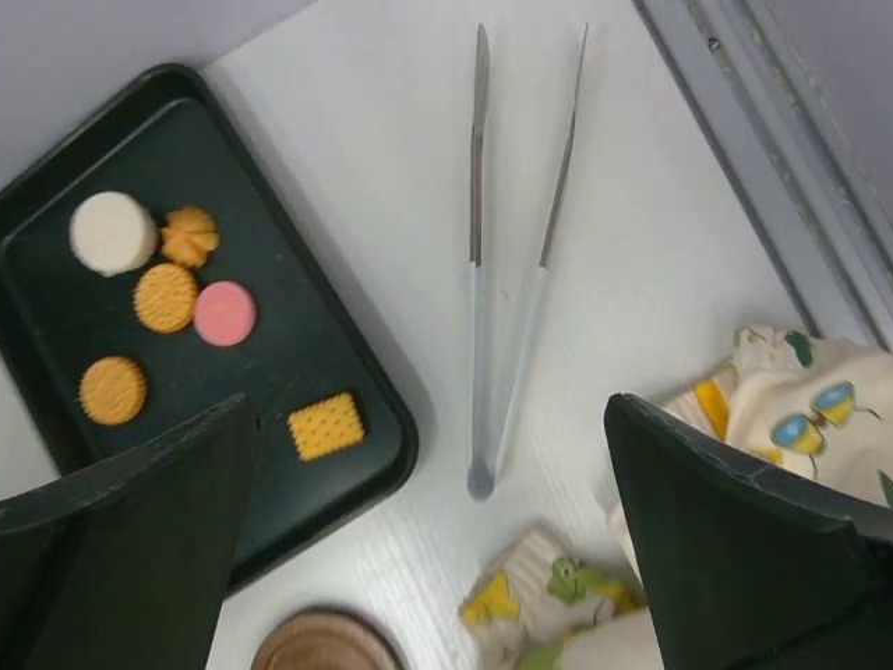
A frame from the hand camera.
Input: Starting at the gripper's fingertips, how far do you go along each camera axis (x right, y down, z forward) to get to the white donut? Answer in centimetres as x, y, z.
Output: (-22.4, -9.1, 26.8)
